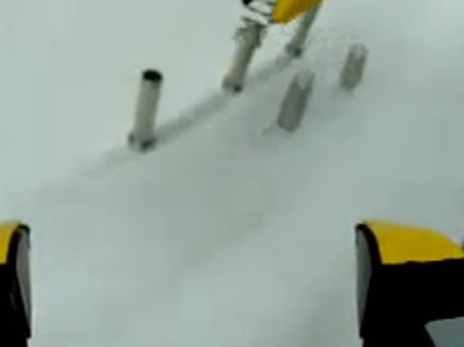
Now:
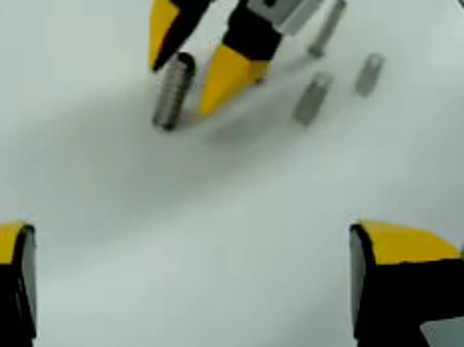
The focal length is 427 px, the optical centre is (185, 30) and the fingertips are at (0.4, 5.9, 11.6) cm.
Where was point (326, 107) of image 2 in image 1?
[311, 106]
